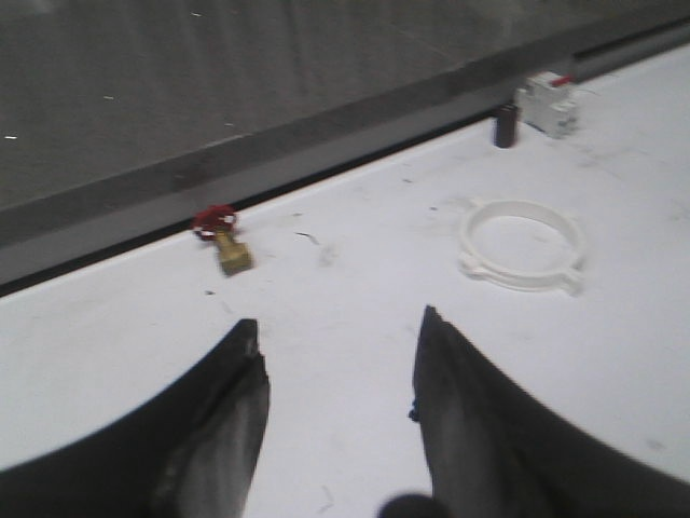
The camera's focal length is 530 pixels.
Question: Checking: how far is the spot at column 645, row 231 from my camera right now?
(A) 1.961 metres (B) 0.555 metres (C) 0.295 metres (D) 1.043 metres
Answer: (B) 0.555 metres

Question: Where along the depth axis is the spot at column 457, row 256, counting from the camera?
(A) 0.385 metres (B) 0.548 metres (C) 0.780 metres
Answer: (B) 0.548 metres

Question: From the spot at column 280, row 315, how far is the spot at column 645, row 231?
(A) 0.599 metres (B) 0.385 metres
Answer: (B) 0.385 metres

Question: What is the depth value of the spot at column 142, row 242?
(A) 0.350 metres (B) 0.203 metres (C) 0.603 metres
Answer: (C) 0.603 metres

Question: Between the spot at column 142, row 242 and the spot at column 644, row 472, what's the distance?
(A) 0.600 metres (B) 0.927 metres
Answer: (A) 0.600 metres

